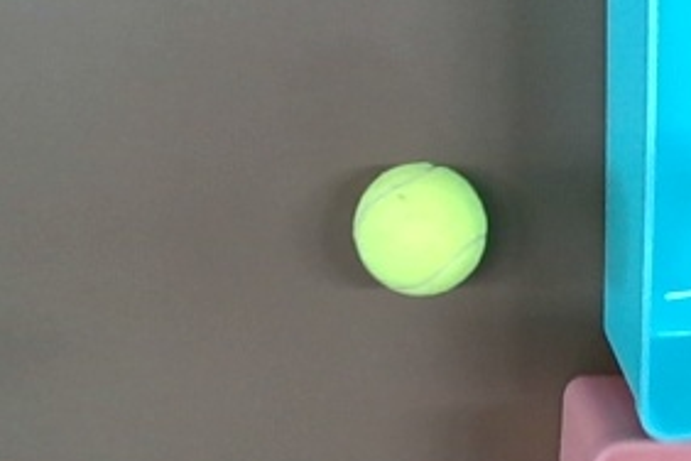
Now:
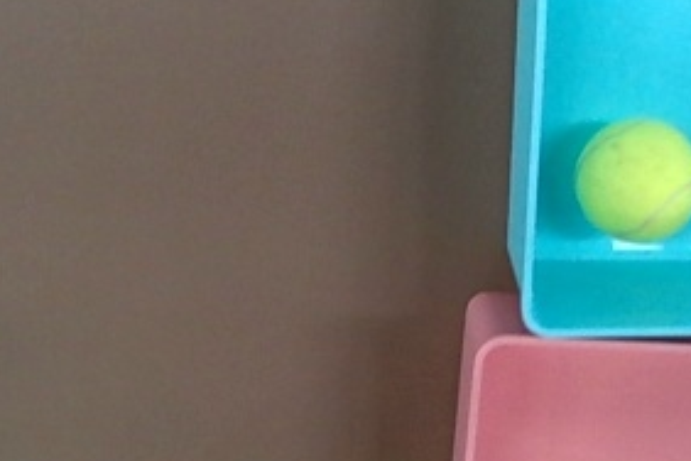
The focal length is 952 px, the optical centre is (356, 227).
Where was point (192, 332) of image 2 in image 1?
[280, 431]
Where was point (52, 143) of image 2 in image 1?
[128, 249]
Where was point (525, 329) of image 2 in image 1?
[642, 432]
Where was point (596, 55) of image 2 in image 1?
[690, 126]
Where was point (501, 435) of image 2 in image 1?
out of view
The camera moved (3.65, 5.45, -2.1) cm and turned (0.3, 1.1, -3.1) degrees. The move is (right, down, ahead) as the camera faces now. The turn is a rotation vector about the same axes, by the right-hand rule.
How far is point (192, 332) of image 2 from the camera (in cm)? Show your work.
Same point in image 1: (280, 431)
Lens distortion: small
Without the rotation = (280, 431) rotated by (-0.3, -1.1, 3.1) degrees = (250, 432)
Disparity in y = 432 - 332 = 100 px
Pixels from centre = 432 - 227 = 205 px
Depth = (focal length * move down - pixels from centre * move ahead) / disparity = (952 * 5.45 - 205 * (-2.1)) / 100 = (5188.4 - (-430.5)) / 100 = 5618.9 / 100 = 56.2 cm
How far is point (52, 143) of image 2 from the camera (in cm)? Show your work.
Same point in image 1: (128, 249)
Lens distortion: small
Without the rotation = (128, 249) rotated by (-0.3, -1.1, 3.1) degrees = (108, 241)
Disparity in y = 241 - 143 = 98 px
Pixels from centre = 241 - 227 = 14 px
Depth = (focal length * move down - pixels from centre * move ahead) / disparity = (952 * 5.45 - 14 * (-2.1)) / 98 = (5188.4 - (-29.4)) / 98 = 5217.8 / 98 = 53.2 cm
